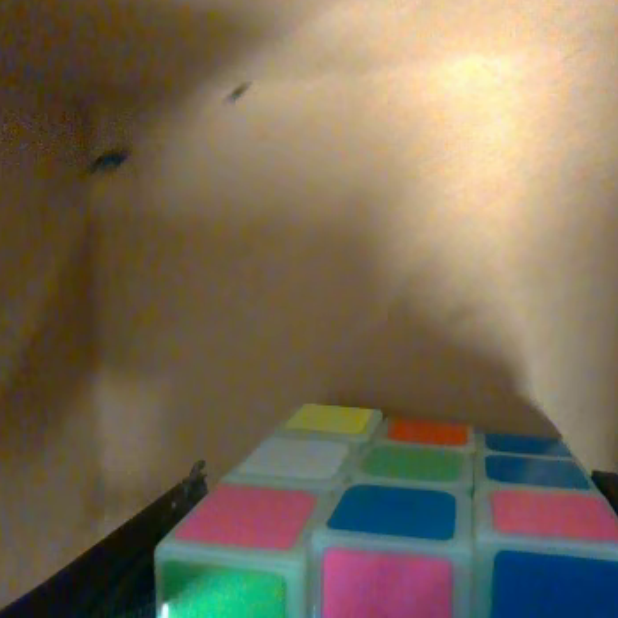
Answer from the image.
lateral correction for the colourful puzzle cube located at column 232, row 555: left
